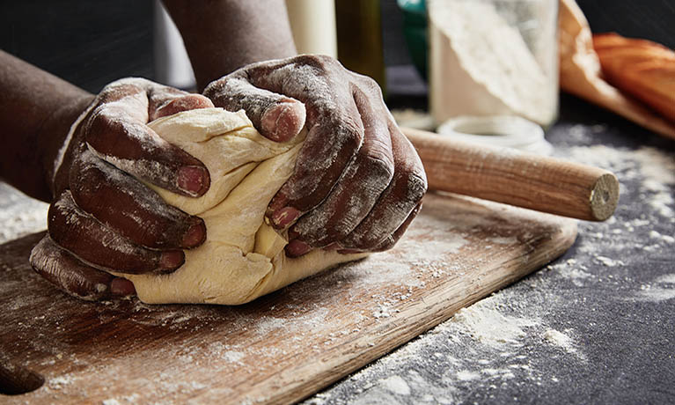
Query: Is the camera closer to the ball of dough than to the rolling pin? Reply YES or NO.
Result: YES
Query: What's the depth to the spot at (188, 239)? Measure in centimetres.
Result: about 53.5 cm
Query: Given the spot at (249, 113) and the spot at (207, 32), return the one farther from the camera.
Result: the spot at (207, 32)
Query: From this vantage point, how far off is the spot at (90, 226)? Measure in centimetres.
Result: about 53.1 cm
